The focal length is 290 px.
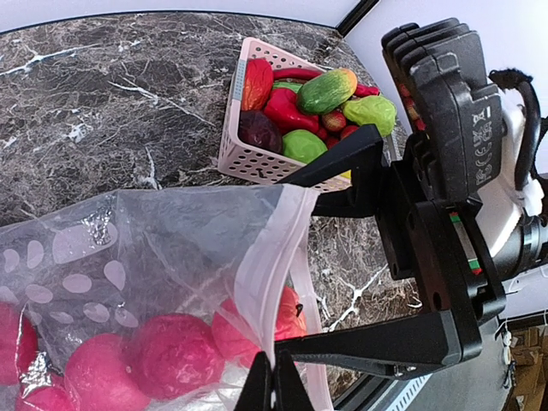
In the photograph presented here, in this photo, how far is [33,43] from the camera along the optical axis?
30.3 cm

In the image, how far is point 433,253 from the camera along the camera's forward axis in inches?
4.12

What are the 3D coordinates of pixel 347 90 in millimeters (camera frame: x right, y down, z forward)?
(113, -163, 381)

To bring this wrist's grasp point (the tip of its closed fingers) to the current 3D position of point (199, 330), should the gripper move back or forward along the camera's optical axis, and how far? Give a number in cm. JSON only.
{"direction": "forward", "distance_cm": 8.1}

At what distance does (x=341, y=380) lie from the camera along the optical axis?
0.350 metres

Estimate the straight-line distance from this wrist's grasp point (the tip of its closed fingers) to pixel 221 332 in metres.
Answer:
0.091

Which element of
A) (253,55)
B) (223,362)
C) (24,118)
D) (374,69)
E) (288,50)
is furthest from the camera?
(374,69)

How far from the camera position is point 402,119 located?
71.4 cm

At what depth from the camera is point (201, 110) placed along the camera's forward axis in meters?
0.405

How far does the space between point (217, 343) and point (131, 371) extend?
7.0cm

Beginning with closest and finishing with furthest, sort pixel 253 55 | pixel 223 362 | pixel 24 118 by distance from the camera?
pixel 223 362, pixel 24 118, pixel 253 55

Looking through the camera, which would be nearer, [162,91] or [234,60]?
[162,91]

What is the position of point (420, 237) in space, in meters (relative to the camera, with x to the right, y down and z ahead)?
(0.068, 0.014, 0.117)

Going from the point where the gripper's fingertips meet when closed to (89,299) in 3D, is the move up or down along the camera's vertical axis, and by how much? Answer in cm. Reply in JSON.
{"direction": "down", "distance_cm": 3.3}

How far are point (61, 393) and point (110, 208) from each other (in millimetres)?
194

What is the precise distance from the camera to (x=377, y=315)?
0.420 m

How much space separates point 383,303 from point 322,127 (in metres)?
0.300

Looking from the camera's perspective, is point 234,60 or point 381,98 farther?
point 234,60

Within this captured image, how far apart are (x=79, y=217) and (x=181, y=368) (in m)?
0.203

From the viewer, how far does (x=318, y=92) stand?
36.5 cm

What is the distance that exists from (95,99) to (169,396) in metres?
0.358

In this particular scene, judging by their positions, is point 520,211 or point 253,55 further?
point 253,55

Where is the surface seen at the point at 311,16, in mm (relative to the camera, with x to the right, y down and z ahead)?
(121, -515, 677)

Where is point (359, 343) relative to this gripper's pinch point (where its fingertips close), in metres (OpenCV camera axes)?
(0.032, -0.002, 0.006)

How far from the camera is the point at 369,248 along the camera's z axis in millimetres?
461

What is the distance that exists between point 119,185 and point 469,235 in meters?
0.332

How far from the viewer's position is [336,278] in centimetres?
40.9
